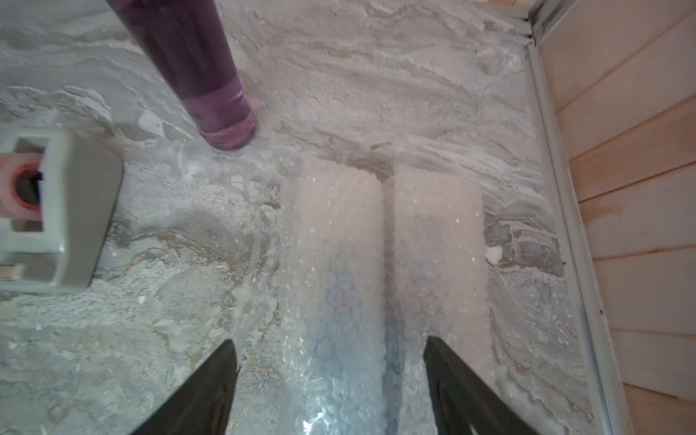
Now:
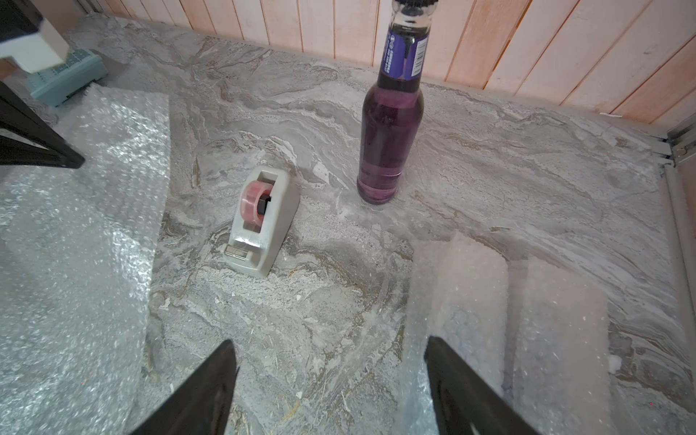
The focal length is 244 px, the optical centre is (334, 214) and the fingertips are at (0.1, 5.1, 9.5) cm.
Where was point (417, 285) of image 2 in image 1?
[284, 237]
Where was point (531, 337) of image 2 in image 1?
[404, 261]
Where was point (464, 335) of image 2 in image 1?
[331, 284]
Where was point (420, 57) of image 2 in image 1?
out of view
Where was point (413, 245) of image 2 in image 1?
[284, 189]
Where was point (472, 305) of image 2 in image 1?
[335, 244]
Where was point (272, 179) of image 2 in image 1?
[42, 145]
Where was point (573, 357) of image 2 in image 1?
[448, 268]
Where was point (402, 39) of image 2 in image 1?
out of view
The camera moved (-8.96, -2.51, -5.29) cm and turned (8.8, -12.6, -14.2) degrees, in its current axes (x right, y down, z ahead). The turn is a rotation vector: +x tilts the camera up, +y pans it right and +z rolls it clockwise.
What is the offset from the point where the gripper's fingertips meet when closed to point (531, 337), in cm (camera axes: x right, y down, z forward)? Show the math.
Match in image 1: (404, 261)
Lens distortion: small
With the camera's turn undone = (404, 261) rotated by (-8.8, 12.6, 14.2) degrees = (451, 333)
Parallax in x = 451 - 531 = -80 px
Pixels from centre = 451 - 334 = 117 px
Depth = (focal length × move right - pixels from centre × move ahead) / parallax = (244 × (-8.96) - 117 × (-5.29)) / (-80) = (-2186.24 - (-618.93)) / (-80) = -1567.31 / (-80) = 19.6 cm
Right of the camera ≈ 15.9 cm
Down from the camera ≈ 9.3 cm
From the fingertips = (right, down, depth) - fingertips = (15.9, 9.3, 19.6) - (0.1, 5.1, 9.5) = (15.8, 4.2, 10.1) cm
Between the fingers? no
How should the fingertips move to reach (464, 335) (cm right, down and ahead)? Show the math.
Match in image 1: (331, 284)
Lens distortion: small
With the camera's turn undone = (331, 284) rotated by (-8.8, 12.6, 14.2) degrees = (363, 332)
Parallax in x = 363 - 464 = -101 px
Pixels from centre = 363 - 334 = 29 px
Depth = (focal length × move right - pixels from centre × move ahead) / parallax = (244 × (-8.96) - 29 × (-5.29)) / (-101) = (-2186.24 - (-153.41)) / (-101) = -2032.83 / (-101) = 20.1 cm
Right of the camera ≈ 10.8 cm
Down from the camera ≈ 9.4 cm
From the fingertips = (right, down, depth) - fingertips = (10.8, 9.4, 20.1) - (0.1, 5.1, 9.5) = (10.7, 4.3, 10.6) cm
Between the fingers? no
